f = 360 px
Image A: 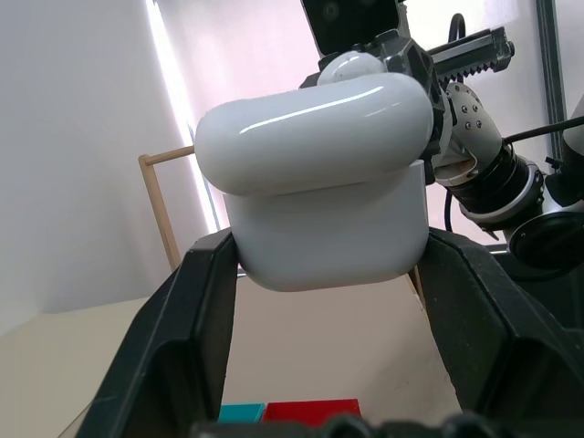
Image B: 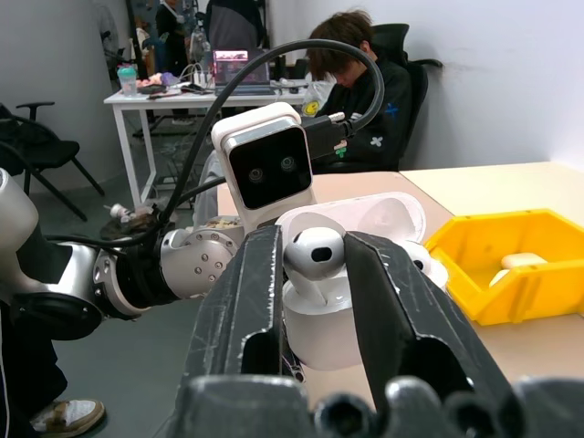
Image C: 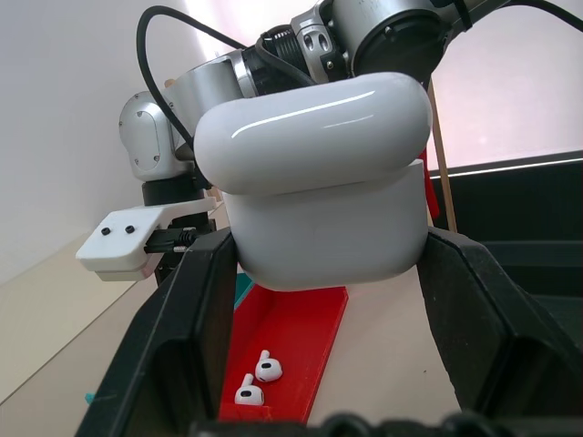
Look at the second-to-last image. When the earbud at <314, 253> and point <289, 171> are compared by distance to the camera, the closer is the earbud at <314, 253>.
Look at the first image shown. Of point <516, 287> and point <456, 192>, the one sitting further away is point <456, 192>.
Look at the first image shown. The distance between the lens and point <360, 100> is 0.07 m.
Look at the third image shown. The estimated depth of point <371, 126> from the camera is 0.07 m.
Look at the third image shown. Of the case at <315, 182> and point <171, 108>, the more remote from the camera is point <171, 108>.
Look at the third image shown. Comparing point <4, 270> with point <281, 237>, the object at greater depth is point <4, 270>.
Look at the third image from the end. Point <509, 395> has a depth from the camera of 0.06 m.
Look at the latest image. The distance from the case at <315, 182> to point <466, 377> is 0.05 m.
